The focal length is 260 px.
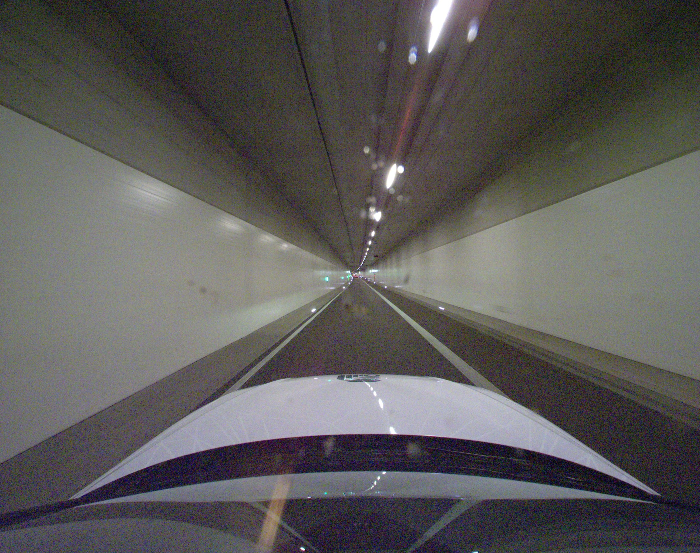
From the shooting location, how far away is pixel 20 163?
7.81ft

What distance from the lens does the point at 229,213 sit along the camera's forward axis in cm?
622

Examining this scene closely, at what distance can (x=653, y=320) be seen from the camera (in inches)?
158

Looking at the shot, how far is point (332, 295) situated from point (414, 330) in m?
14.8

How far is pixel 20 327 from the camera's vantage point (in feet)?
7.64

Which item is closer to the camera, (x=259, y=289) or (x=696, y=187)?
(x=696, y=187)

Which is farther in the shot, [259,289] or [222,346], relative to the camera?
[259,289]

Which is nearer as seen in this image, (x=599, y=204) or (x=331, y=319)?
(x=599, y=204)

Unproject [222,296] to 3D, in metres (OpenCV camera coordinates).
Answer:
(-2.90, 0.47, 5.76)

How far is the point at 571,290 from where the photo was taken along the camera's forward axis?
5.53 metres

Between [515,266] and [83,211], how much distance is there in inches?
350

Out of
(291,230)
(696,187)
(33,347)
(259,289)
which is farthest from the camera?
(291,230)

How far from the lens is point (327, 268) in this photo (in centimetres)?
2497

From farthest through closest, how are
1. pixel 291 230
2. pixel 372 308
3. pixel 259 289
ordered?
pixel 372 308
pixel 291 230
pixel 259 289

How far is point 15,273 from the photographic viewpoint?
2.31 metres

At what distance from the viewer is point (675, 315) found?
372 cm

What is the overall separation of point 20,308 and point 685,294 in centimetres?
765

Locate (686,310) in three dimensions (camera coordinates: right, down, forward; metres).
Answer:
(4.56, 0.48, 3.59)

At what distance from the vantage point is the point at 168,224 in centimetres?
422

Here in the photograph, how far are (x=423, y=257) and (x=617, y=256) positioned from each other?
13622 mm

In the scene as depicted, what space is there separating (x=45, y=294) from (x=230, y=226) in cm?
390

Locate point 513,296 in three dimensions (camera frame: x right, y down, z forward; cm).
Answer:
(464, 62, 766)

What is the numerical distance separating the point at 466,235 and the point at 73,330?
11321mm
